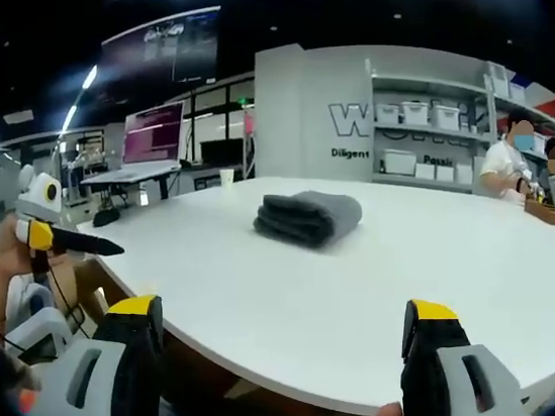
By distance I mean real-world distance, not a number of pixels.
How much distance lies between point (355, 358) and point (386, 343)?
3.7cm

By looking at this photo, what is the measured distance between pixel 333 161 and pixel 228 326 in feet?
9.453

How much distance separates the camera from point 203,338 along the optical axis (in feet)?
0.562

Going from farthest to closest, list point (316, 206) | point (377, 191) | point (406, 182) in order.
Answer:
1. point (406, 182)
2. point (377, 191)
3. point (316, 206)

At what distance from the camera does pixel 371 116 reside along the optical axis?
192.8 centimetres

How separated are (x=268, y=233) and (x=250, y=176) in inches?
112.09

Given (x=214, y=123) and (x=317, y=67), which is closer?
(x=317, y=67)

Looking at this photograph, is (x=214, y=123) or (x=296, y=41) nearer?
(x=296, y=41)

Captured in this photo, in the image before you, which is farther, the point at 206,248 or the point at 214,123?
the point at 214,123

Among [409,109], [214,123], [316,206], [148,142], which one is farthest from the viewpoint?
[214,123]

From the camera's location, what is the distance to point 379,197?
0.794 metres

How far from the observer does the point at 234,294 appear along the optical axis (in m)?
0.248

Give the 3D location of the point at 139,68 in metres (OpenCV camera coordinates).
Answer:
(-0.547, -0.549, 0.574)

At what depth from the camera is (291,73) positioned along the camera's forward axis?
8.636 ft

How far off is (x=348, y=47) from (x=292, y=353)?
132.84 inches

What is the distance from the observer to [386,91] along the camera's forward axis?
2.230m

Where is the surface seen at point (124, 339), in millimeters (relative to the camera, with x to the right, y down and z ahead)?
(-59, 52, 55)

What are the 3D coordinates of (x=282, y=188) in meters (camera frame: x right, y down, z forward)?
(0.024, -0.091, 0.991)

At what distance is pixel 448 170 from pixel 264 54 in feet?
9.948

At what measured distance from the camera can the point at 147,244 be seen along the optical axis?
1.231 feet

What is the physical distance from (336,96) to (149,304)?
121.62 inches

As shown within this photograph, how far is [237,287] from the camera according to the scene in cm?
26.2

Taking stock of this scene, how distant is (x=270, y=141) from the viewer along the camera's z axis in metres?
2.996
